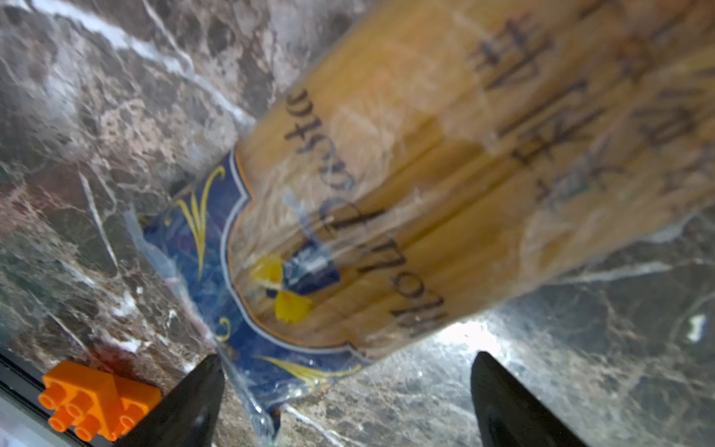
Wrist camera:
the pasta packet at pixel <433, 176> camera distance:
5.7 cm
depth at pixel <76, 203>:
11.9 cm
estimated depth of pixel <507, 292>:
6.4 cm
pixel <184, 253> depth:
7.9 cm
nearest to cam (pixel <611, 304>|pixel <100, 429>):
pixel <611, 304>
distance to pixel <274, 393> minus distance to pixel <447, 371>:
-2.7 cm
